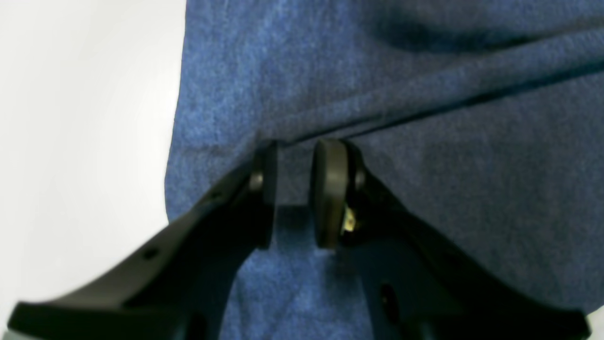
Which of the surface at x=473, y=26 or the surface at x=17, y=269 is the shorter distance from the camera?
The surface at x=473, y=26.
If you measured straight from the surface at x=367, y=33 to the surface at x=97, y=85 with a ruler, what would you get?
About 11.6 cm.
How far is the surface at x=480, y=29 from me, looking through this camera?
About 9.6 cm.
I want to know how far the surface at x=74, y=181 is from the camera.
About 11.5 cm.
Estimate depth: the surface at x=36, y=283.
About 12.8 cm.
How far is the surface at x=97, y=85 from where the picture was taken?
About 10.8 cm.
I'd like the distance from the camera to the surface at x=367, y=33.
About 10.4 cm.
